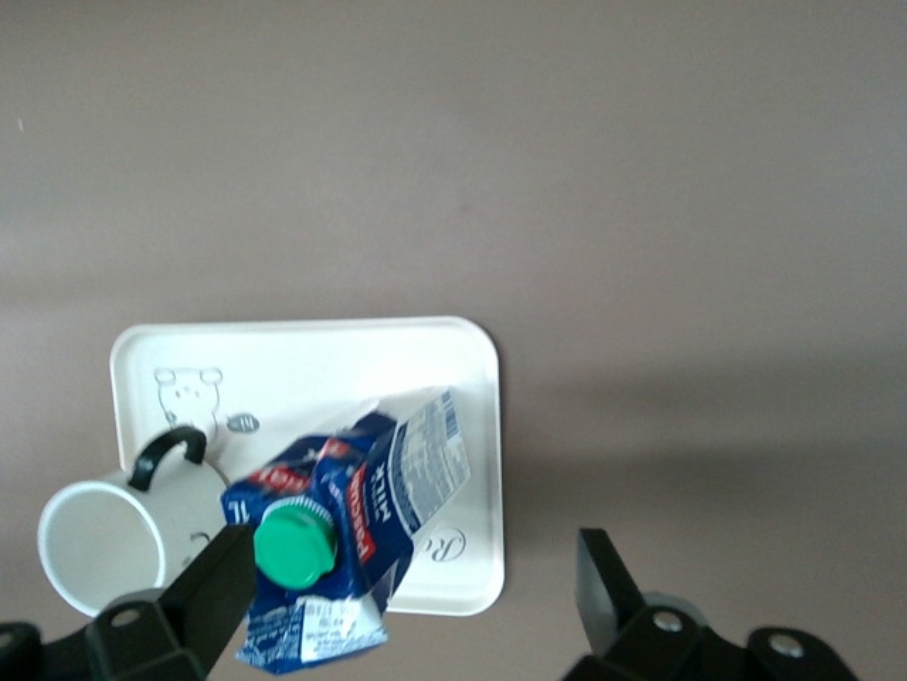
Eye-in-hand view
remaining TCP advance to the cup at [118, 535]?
Around 24.0cm forward.

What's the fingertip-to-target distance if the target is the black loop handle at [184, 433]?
It measures 29.1cm.

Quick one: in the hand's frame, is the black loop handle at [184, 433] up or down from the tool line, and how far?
Move the gripper 3.1cm down.

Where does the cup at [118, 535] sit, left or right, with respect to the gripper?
Left, judging by the image.

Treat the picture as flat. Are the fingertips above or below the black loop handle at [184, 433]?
In the picture, the fingertips are below the black loop handle at [184, 433].

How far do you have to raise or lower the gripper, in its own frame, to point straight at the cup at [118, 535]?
Move the gripper 11.5cm down.

